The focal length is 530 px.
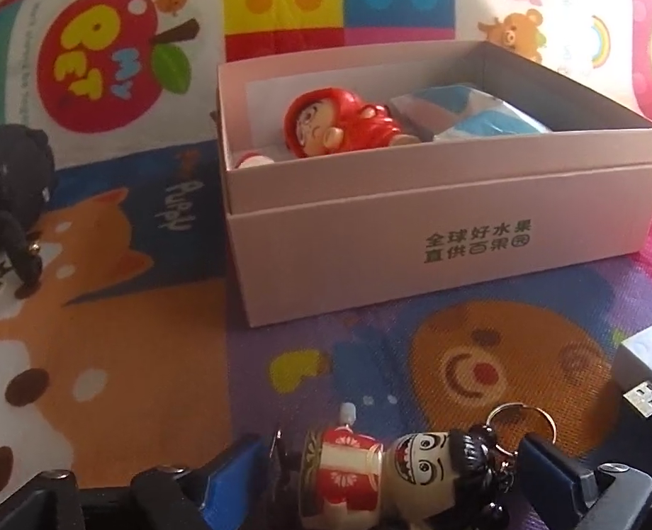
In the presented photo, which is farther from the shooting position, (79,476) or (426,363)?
(426,363)

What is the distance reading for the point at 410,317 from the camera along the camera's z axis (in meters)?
0.213

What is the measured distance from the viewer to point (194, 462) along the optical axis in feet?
0.533

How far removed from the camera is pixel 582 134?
19.4 centimetres

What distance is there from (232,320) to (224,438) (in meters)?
0.061

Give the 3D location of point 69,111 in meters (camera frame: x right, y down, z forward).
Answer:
(-0.216, -0.130, 0.394)

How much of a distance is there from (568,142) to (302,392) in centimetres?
14.3

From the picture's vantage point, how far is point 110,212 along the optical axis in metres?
0.318

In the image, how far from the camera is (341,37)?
0.417 m

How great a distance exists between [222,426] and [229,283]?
0.083m

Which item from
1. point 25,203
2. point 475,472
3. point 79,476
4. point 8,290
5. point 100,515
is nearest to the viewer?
point 100,515

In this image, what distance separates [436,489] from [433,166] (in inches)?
4.58

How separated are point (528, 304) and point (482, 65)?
0.223m

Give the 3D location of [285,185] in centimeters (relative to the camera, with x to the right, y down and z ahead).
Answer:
(-1.5, -2.8, 18.5)

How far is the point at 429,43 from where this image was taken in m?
0.352

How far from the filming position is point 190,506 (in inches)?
3.16

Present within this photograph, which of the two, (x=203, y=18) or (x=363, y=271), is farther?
(x=203, y=18)

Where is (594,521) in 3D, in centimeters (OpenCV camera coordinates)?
(4.3, 4.1, 7.0)

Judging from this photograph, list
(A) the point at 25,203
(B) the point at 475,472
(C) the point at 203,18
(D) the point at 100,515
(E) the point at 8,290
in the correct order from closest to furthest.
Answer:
(D) the point at 100,515 → (B) the point at 475,472 → (E) the point at 8,290 → (A) the point at 25,203 → (C) the point at 203,18

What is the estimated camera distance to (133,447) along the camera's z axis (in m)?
0.169

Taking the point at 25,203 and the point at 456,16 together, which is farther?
the point at 456,16

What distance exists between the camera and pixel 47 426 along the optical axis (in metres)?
0.179

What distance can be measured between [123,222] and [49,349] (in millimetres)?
110
